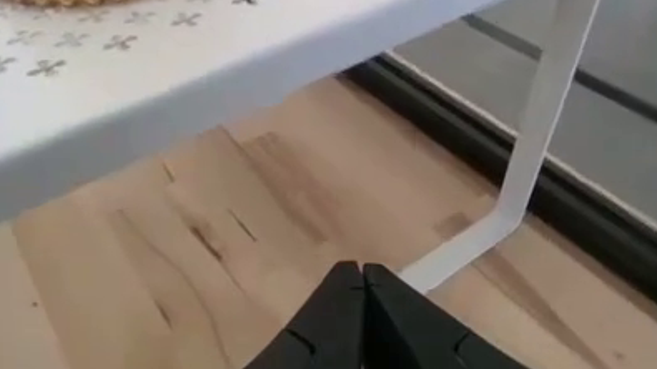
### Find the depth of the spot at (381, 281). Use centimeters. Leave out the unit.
9.3

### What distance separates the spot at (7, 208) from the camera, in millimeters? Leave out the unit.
94

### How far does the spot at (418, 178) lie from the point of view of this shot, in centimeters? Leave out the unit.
30.5

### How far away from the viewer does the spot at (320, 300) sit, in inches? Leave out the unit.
3.3

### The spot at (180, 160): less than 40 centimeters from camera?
Yes

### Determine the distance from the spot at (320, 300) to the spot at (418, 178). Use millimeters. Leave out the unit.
227

